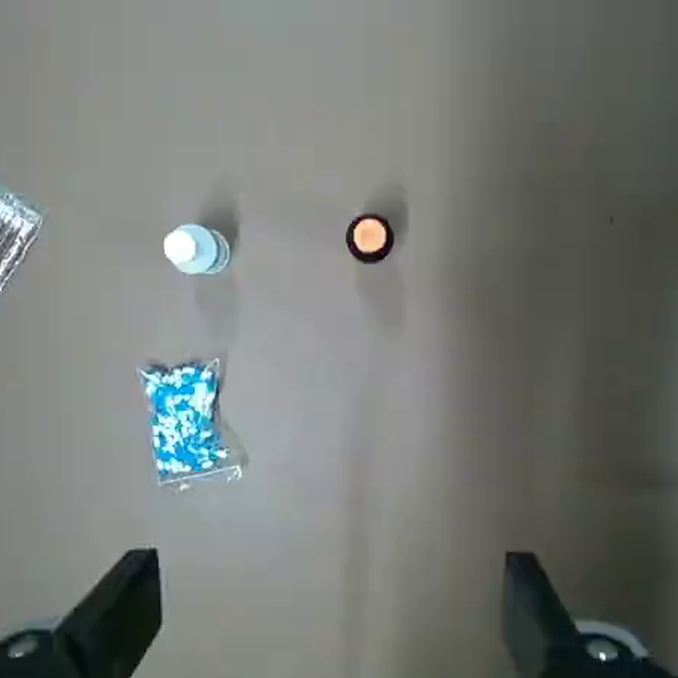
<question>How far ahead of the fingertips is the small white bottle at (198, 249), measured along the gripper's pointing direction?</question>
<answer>Looks like 39.2cm.</answer>
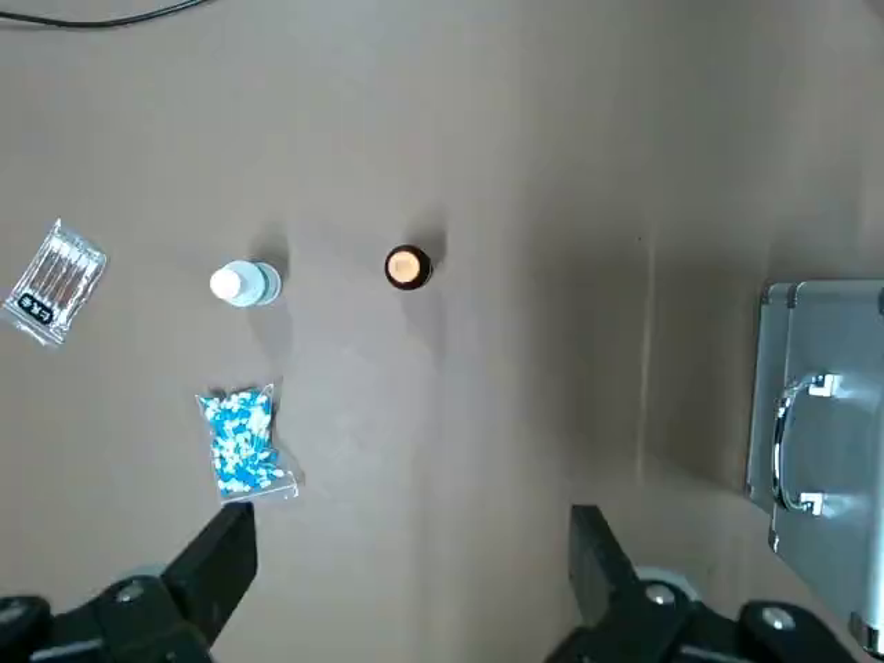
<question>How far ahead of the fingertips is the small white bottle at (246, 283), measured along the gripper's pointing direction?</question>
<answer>Looks like 37.3cm.</answer>
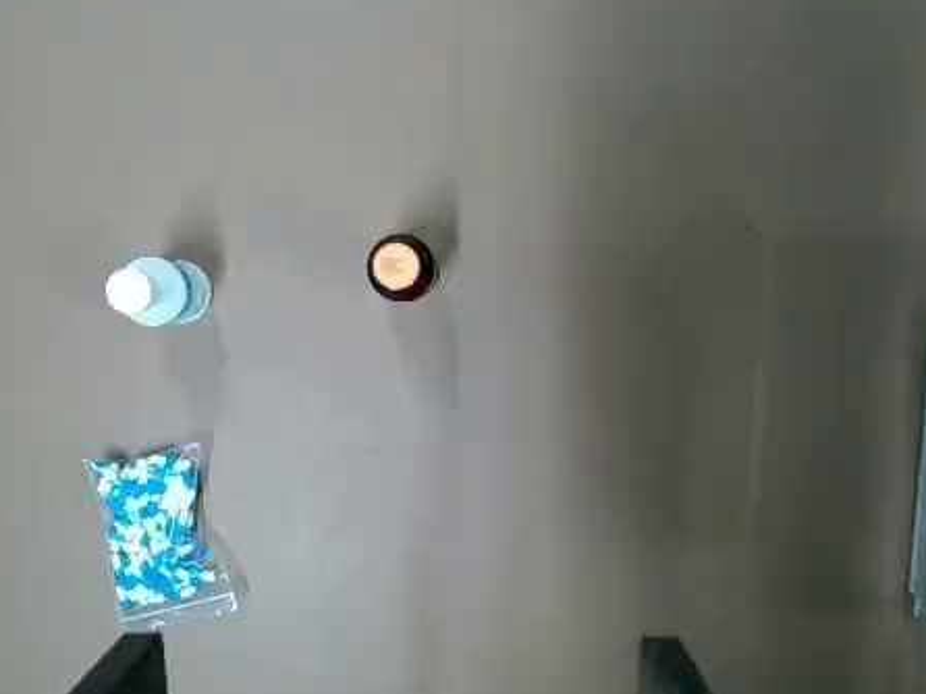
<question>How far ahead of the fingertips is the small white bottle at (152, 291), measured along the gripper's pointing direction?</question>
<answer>Looks like 36.8cm.</answer>
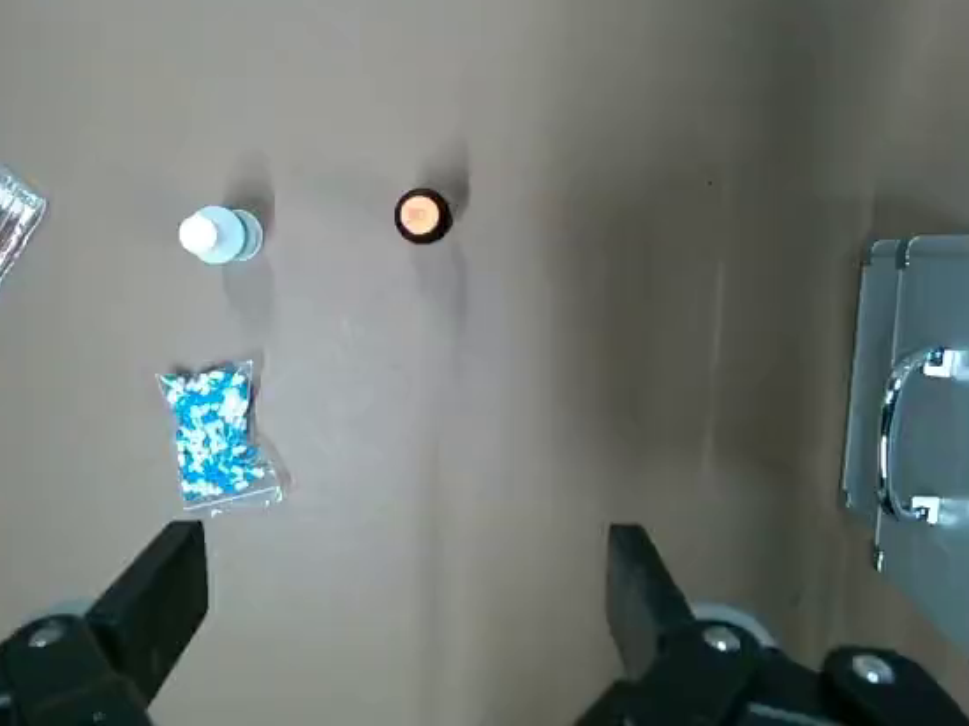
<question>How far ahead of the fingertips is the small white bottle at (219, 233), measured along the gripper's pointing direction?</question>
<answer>Looks like 38.3cm.</answer>
